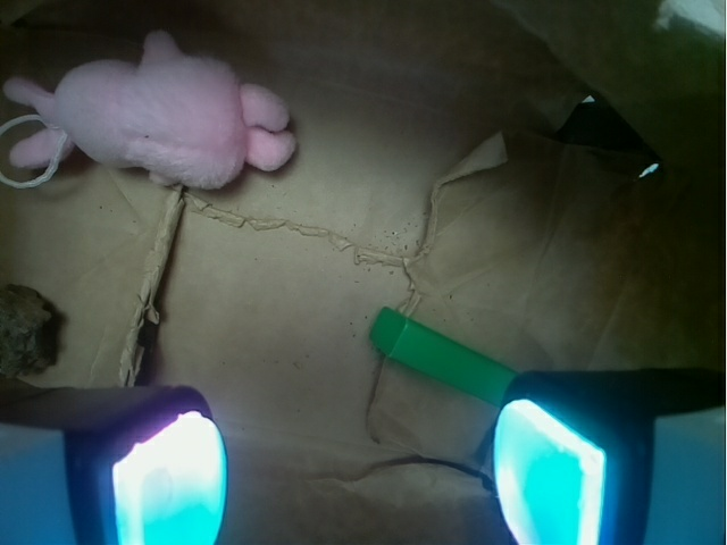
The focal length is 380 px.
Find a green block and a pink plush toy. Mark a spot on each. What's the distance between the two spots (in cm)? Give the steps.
Green block: pixel (441, 357), depth ~ 13.7 cm
Pink plush toy: pixel (160, 118), depth ~ 11.8 cm
Gap in the image plane ~ 12.5 cm
Depth gap = 13.7 - 11.8 = 1.9 cm
Straight-line distance = sqrt(gap in the image plane**2 + depth gap**2) = sqrt(12.5**2 + 1.9**2) = 12.6 cm
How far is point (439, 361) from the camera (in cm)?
13.7
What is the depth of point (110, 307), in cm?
16.0
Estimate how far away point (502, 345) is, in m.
0.171
